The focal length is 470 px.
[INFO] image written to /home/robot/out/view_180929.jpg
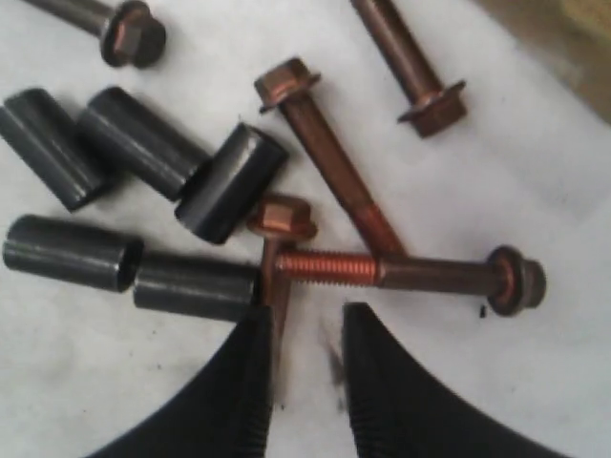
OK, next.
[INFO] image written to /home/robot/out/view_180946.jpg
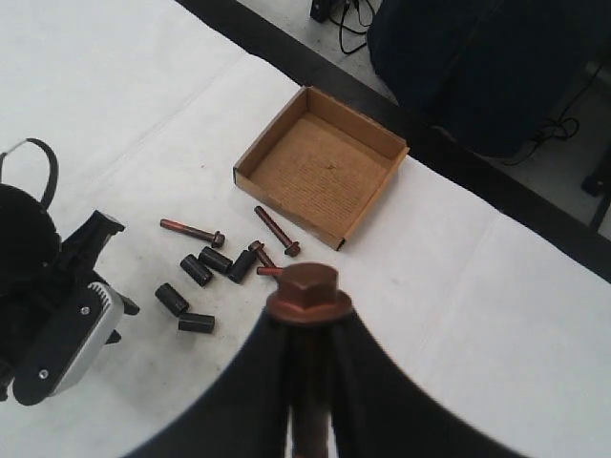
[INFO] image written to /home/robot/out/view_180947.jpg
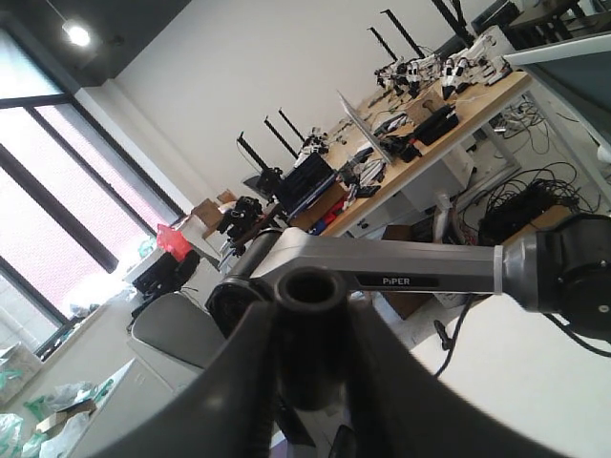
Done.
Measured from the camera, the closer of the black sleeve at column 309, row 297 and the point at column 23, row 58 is the black sleeve at column 309, row 297.
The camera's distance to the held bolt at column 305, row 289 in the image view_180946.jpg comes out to 10 centimetres.
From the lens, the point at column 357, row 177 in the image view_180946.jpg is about 58 centimetres away.
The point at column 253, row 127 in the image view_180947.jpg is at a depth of 549 centimetres.
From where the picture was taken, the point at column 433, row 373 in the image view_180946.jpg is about 49 centimetres away.
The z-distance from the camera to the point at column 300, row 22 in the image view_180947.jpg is 507 centimetres.
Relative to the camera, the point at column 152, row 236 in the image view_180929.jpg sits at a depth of 14 centimetres.
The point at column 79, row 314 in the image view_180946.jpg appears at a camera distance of 30 centimetres.
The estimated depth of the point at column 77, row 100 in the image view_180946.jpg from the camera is 59 centimetres.
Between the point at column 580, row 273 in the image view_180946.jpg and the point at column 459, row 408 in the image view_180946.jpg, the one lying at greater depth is the point at column 580, row 273 in the image view_180946.jpg.
